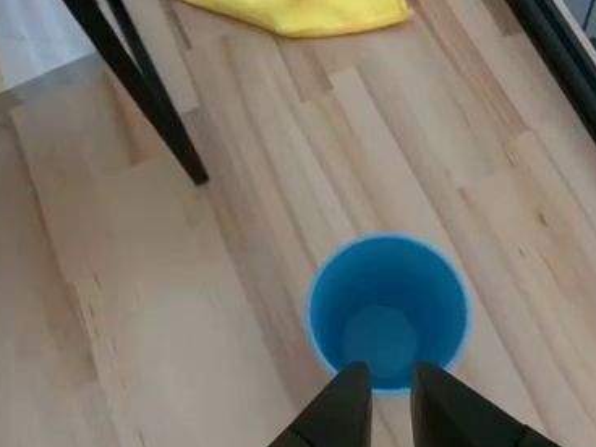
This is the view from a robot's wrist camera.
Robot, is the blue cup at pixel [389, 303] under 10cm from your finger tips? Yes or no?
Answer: no
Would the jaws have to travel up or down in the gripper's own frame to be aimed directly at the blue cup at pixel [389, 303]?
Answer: down
